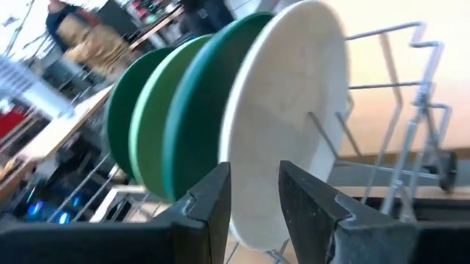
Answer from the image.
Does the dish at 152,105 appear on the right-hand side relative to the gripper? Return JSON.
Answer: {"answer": false}
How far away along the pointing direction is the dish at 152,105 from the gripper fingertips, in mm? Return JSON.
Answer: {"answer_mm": 158}
